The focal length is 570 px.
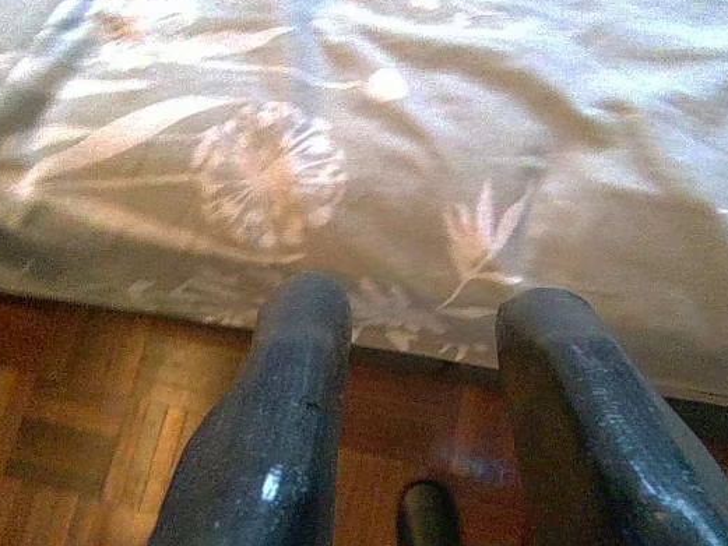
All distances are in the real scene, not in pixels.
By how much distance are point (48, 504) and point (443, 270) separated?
649mm

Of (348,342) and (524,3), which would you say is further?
(524,3)

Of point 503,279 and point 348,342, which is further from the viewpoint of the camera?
point 503,279

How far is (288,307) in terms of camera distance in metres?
0.09

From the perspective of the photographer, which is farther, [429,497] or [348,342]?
[429,497]

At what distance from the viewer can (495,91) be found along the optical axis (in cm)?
30.0

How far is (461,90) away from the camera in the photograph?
0.990 feet

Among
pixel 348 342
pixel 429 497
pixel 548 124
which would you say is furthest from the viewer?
pixel 429 497

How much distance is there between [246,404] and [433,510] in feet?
2.08

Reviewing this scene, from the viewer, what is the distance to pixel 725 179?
0.928ft

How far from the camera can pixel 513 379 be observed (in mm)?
95

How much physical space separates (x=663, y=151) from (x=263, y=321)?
0.900ft

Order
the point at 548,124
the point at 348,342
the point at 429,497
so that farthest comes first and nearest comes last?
the point at 429,497 > the point at 548,124 > the point at 348,342

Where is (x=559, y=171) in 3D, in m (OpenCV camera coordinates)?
(0.103, -0.054, 0.293)

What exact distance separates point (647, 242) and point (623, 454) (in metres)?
0.26

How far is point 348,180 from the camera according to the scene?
0.30 meters

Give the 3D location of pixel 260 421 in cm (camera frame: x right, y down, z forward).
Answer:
(-1.1, 1.6, 6.2)

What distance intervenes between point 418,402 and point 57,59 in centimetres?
52.5

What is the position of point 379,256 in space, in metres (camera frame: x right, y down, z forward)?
(0.008, -0.009, 0.314)

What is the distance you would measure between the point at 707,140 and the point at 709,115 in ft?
0.05

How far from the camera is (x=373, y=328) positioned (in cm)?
38.5

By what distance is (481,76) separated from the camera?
30.2 centimetres

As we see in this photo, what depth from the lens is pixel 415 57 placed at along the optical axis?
30.8 cm
